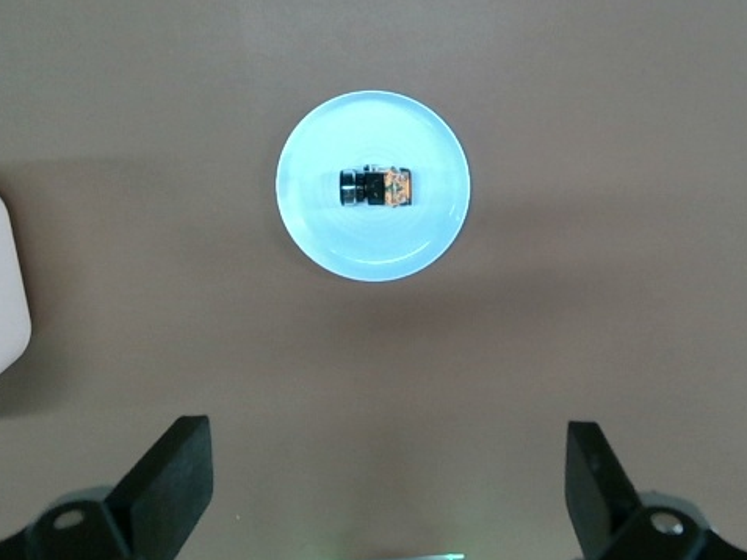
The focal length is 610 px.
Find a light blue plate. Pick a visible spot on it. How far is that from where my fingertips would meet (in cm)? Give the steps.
Where the fingertips would meet: at (394, 435), depth ≈ 16.4 cm
Light blue plate: at (362, 243), depth ≈ 60.2 cm
Forward = object depth - fingertip depth = 60.2 - 16.4 = 43.8 cm
Right of the fingertips ≈ -6.1 cm
Down from the fingertips ≈ -3.2 cm
Distance = √(forward² + right² + down²) = √(43.8² + (-6.1)² + (-3.2)²) = 44.3 cm
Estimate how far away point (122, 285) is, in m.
0.60
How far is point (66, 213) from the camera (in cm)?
58.7
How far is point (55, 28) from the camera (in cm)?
55.3
